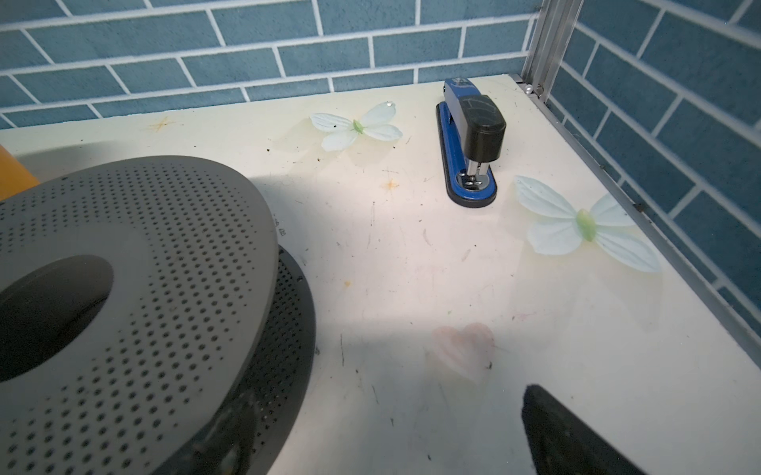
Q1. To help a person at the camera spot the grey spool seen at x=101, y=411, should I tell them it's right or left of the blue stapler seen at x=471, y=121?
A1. Left

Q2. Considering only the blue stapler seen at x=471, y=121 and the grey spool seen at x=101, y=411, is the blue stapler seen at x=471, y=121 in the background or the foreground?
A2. The background

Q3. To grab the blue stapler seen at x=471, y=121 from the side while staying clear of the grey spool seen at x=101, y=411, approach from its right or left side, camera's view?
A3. Right

